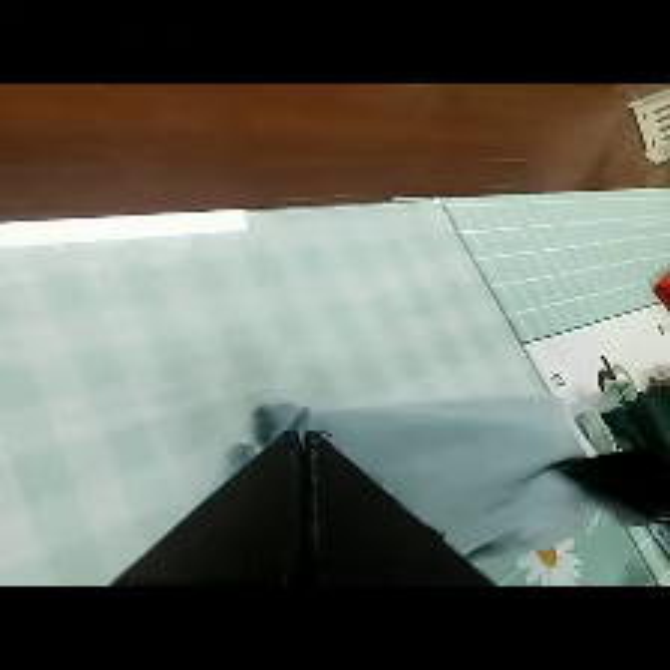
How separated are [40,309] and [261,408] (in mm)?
226

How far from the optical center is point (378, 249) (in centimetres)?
94.0

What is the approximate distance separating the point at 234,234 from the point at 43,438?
32.8cm

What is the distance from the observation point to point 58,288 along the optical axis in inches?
25.23

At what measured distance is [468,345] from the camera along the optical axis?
95.6 cm

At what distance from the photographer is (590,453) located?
1.008 metres

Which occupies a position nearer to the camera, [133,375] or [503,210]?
[133,375]

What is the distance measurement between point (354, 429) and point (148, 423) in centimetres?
23.4

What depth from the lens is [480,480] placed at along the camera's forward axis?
83.6 centimetres

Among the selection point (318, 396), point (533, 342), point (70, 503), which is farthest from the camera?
point (533, 342)

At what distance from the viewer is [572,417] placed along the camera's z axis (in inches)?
40.38

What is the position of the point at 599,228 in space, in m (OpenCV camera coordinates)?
(0.550, -0.226, 1.373)

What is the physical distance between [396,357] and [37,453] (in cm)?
44.0

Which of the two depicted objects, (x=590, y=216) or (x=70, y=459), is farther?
(x=590, y=216)

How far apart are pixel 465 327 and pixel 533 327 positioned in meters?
0.162

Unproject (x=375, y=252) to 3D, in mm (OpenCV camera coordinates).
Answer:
(82, -122, 931)

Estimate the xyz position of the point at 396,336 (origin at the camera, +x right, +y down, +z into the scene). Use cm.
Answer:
(10.3, -1.3, 87.9)

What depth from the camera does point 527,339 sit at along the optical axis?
3.437ft

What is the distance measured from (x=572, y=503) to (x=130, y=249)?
63.4 cm

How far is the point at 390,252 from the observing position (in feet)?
3.118

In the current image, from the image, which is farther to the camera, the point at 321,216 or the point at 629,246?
the point at 629,246

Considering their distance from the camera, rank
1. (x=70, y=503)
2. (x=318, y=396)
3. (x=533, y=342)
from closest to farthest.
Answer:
1. (x=70, y=503)
2. (x=318, y=396)
3. (x=533, y=342)

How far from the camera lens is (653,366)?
1.240 m
